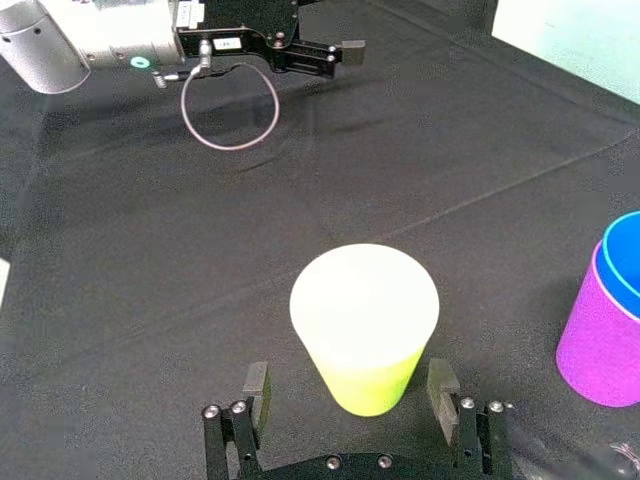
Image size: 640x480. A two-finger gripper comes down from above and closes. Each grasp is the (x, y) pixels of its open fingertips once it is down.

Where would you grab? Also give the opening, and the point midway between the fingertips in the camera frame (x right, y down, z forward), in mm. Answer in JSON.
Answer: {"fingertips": [[278, 335], [453, 331]], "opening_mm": 85, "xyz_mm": [20, 43, 192]}

